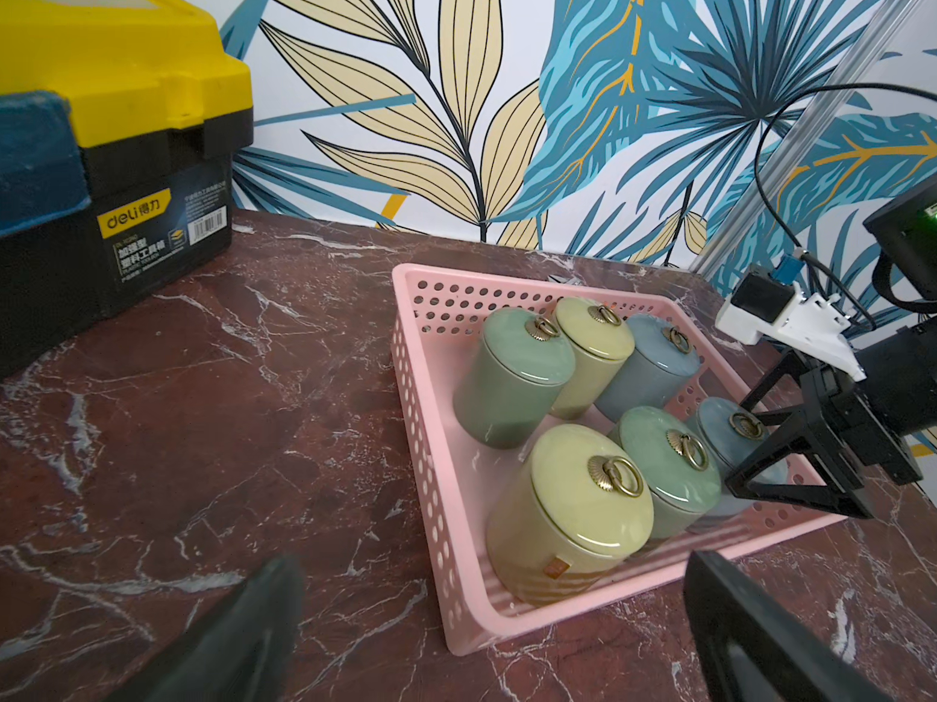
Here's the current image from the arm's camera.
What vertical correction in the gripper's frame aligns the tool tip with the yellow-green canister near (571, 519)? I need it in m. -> The up/down offset of the yellow-green canister near (571, 519) from the tool axis, in the gripper frame, is 0.092 metres down.
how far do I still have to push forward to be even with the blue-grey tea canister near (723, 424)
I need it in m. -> Still 0.200 metres.
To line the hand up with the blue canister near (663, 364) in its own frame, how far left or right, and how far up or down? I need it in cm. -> To line the gripper up with the blue canister near (663, 364) in its own frame, it should move 15.8 centimetres to the right and 10.0 centimetres down.
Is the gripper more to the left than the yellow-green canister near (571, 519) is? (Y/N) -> Y.
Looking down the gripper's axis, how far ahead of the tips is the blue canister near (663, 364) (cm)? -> The blue canister near (663, 364) is 26.0 centimetres ahead.
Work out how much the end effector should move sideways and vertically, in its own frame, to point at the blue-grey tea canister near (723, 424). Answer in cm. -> The gripper should go 18.8 centimetres to the right and 11.8 centimetres down.
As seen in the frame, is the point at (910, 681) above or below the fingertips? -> In the frame, the point at (910, 681) is below the fingertips.
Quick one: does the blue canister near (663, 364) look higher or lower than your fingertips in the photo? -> The blue canister near (663, 364) is higher in the photo.
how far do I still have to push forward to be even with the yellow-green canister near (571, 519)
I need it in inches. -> It's 3.6 inches.
